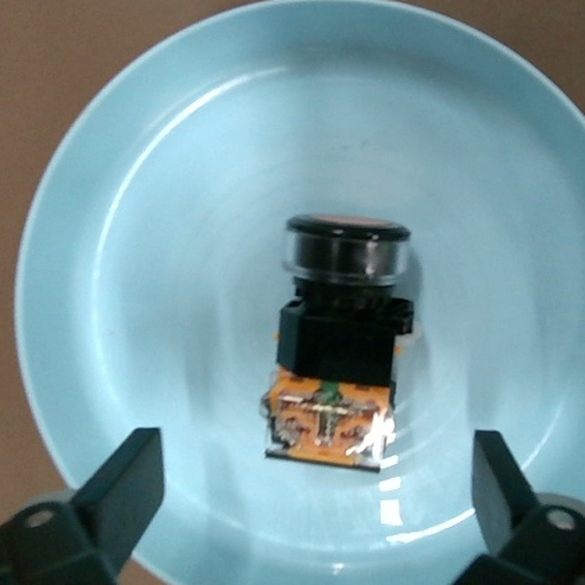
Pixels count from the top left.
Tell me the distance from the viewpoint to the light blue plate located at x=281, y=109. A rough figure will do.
0.16 m
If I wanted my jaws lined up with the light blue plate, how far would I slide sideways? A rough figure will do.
0.01 m left
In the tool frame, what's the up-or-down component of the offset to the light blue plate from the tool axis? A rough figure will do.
0.11 m up
